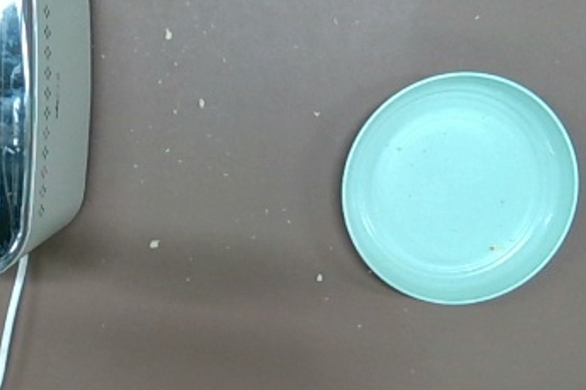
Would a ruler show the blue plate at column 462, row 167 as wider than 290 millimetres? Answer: no
